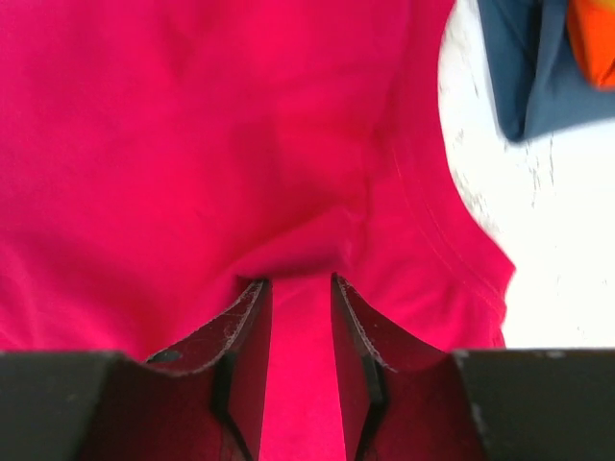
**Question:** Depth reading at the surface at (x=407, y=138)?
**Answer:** About 185 millimeters.

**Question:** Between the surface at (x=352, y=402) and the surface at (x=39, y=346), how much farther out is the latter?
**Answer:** About 73 millimeters.

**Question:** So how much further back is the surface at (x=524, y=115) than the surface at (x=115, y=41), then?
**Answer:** About 28 millimeters.

